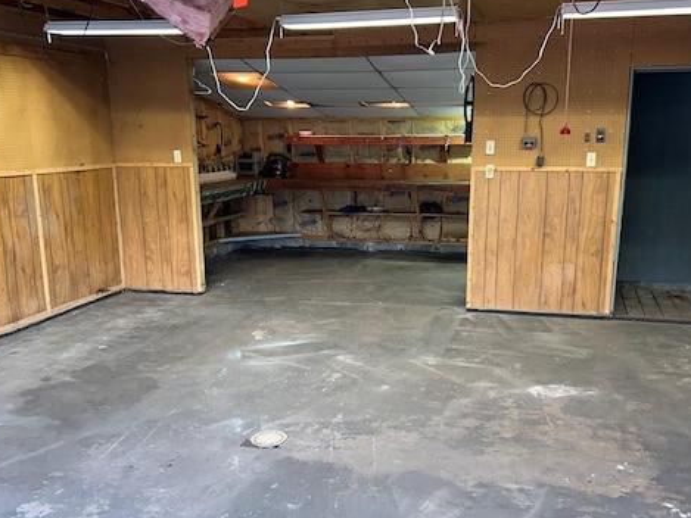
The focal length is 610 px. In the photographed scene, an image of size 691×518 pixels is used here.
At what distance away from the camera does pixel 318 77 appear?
6111 mm

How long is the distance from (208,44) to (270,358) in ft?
9.78

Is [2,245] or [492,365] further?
[2,245]

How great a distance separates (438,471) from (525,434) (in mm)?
585

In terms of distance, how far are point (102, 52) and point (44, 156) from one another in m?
1.27

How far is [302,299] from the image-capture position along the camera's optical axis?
18.7 ft

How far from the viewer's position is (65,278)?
5.45 m

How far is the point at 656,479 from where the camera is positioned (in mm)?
2547

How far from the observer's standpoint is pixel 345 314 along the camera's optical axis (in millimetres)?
5192

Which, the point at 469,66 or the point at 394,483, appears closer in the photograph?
the point at 394,483

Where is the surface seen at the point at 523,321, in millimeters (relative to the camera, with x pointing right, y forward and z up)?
(1468, 4899, -516)

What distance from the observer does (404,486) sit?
8.44 ft

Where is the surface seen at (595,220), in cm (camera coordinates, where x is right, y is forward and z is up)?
(203, 483, 32)

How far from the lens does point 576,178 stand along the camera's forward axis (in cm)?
483

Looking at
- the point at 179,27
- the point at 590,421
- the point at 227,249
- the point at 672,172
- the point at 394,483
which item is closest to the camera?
the point at 394,483

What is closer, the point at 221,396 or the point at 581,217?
the point at 221,396

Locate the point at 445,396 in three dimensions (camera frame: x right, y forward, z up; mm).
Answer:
(584, 3470, -802)

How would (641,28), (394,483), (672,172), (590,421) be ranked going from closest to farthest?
1. (394,483)
2. (590,421)
3. (641,28)
4. (672,172)

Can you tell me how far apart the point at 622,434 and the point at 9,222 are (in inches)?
179

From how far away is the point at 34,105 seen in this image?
5105mm

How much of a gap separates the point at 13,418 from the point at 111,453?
0.79m

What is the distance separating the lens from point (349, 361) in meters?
4.06

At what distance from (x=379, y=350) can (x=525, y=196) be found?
184 cm
